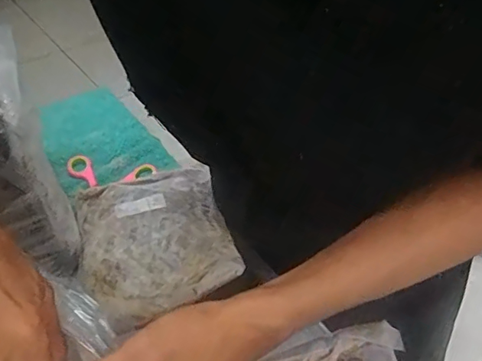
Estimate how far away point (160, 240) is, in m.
0.526
